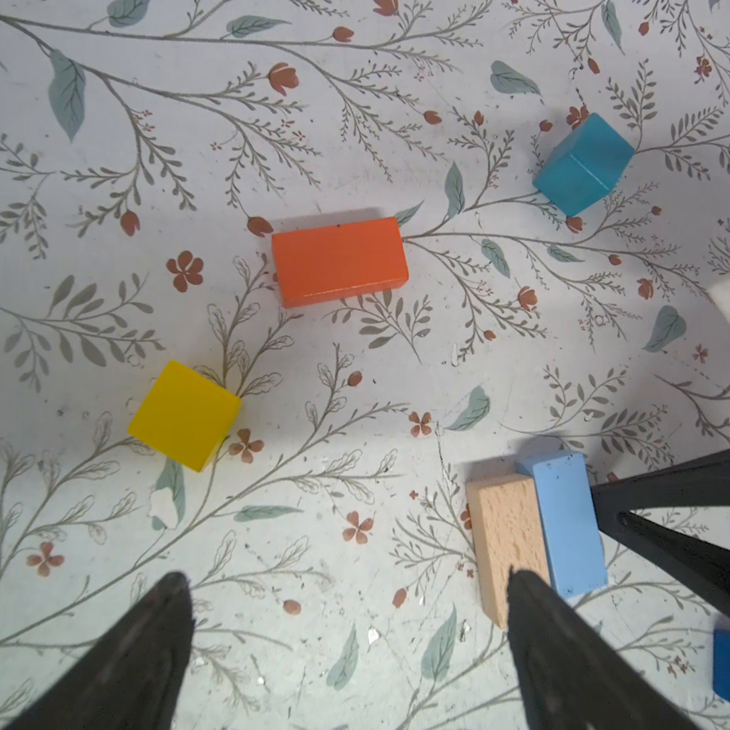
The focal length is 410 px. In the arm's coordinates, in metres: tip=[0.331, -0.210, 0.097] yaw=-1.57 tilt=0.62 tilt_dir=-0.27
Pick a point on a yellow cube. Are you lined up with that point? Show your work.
Yellow cube: at (185, 415)
Going straight down, the gripper lands at: (311, 509)
Gap right in the picture ≈ -0.050 m
Gap up in the picture ≈ 0.040 m
Picture right, in the arm's axes = (cos(yaw), sin(yaw)) = (cos(-1.57), sin(-1.57)) = (0.001, -1.000)
Picture up, in the arm's axes = (-sin(yaw), cos(yaw)) = (1.000, 0.001)
Move = gap right · picture right + gap up · picture up = -0.050 · (0.001, -1.000) + 0.040 · (1.000, 0.001) = (0.040, 0.050) m
New position = tip + move = (0.331, -0.210) + (0.040, 0.050) = (0.371, -0.160) m
Length of the move = √(0.040² + 0.050²) = 0.064 m
Lined up (within 0.02 m)? 0.064 ≥ 0.02, so no
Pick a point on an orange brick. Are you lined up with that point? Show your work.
Orange brick: at (340, 260)
Going straight down, the gripper lands at: (311, 509)
Gap right in the picture ≈ 0.011 m
Gap up in the picture ≈ 0.106 m
Picture right, in the arm's axes = (cos(yaw), sin(yaw)) = (cos(-1.57), sin(-1.57)) = (0.001, -1.000)
Picture up, in the arm's axes = (-sin(yaw), cos(yaw)) = (1.000, 0.001)
Move = gap right · picture right + gap up · picture up = 0.011 · (0.001, -1.000) + 0.106 · (1.000, 0.001) = (0.106, -0.011) m
New position = tip + move = (0.331, -0.210) + (0.106, -0.011) = (0.437, -0.221) m
Length of the move = √(0.106² + (-0.011)²) = 0.107 m
Lined up (within 0.02 m)? 0.107 ≥ 0.02, so no
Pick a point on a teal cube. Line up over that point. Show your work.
Teal cube: at (583, 163)
Going straight down, the gripper lands at: (311, 509)
Gap right in the picture ≈ 0.132 m
Gap up in the picture ≈ 0.156 m
Picture right, in the arm's axes = (cos(yaw), sin(yaw)) = (cos(-1.57), sin(-1.57)) = (0.001, -1.000)
Picture up, in the arm's axes = (-sin(yaw), cos(yaw)) = (1.000, 0.001)
Move = gap right · picture right + gap up · picture up = 0.132 · (0.001, -1.000) + 0.156 · (1.000, 0.001) = (0.156, -0.132) m
New position = tip + move = (0.331, -0.210) + (0.156, -0.132) = (0.487, -0.342) m
Length of the move = √(0.156² + (-0.132)²) = 0.204 m
Lined up already (within 0.02 m)? 0.204 ≥ 0.02, so no
